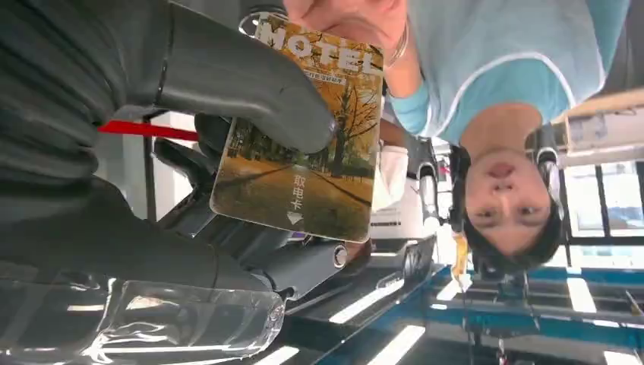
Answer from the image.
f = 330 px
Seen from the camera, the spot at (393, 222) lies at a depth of 8.582 metres.
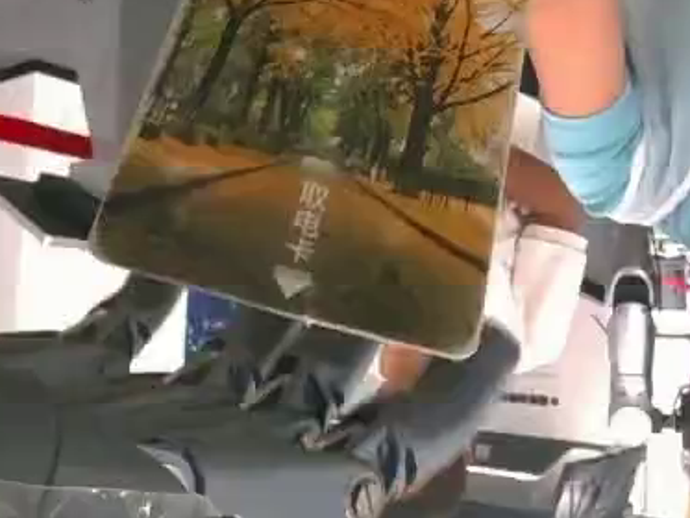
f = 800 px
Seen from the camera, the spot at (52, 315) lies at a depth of 3.766 metres.
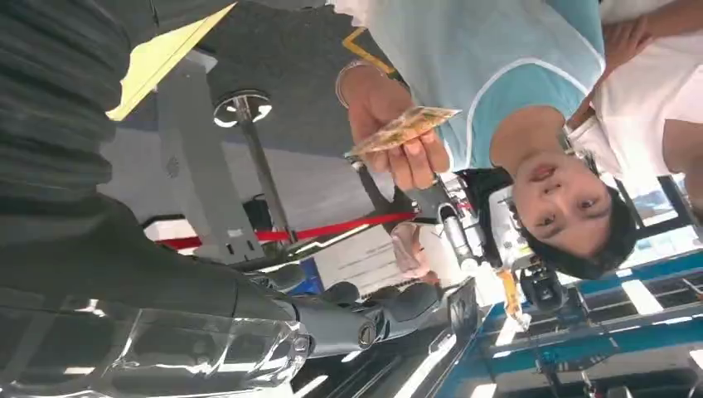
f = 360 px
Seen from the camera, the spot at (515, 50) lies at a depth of 0.673 metres.
